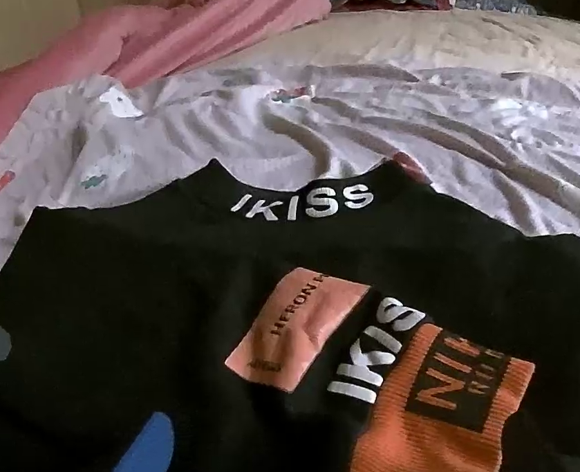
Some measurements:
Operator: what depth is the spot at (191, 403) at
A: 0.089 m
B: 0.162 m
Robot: B
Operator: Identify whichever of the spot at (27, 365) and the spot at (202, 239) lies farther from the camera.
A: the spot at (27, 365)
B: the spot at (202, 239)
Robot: B
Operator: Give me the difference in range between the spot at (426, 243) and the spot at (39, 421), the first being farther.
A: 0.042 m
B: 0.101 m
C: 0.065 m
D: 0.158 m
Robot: C
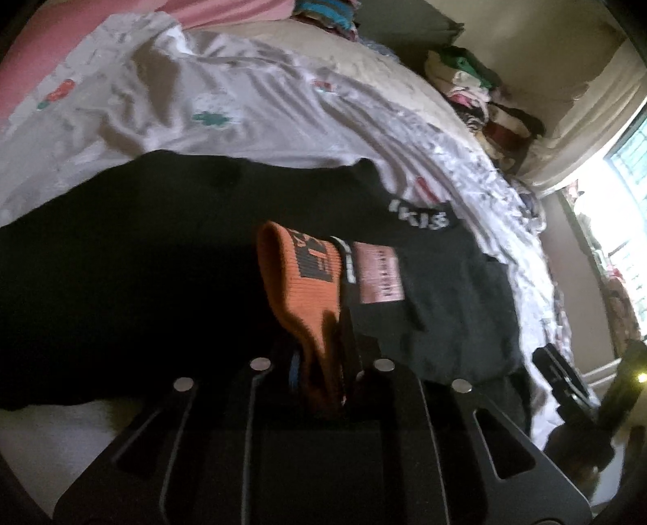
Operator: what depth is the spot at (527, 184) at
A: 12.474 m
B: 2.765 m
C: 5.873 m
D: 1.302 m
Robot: D
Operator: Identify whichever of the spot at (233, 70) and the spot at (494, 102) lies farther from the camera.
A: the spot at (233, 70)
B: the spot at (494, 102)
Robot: B
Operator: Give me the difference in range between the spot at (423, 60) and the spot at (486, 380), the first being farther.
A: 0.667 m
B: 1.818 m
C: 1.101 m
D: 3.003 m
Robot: C
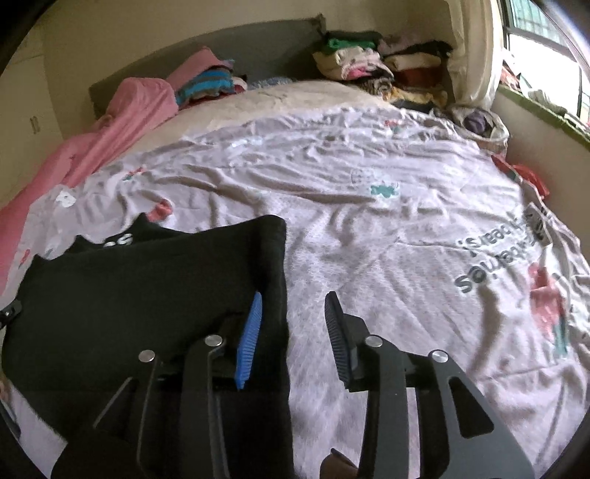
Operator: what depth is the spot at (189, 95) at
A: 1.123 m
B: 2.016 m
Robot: A
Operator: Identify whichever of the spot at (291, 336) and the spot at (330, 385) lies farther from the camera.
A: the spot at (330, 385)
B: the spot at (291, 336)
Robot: B
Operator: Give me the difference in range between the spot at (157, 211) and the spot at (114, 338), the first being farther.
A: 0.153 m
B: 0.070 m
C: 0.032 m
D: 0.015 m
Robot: A
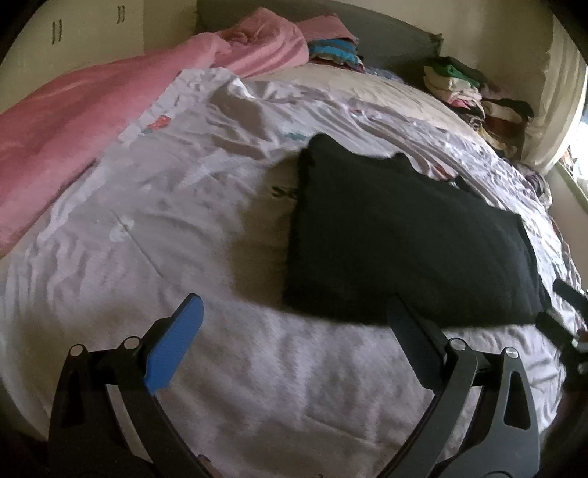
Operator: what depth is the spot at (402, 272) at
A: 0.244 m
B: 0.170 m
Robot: B
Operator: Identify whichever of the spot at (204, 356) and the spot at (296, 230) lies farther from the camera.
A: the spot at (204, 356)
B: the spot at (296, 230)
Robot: B
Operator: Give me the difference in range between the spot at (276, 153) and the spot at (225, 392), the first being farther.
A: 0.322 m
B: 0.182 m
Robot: B
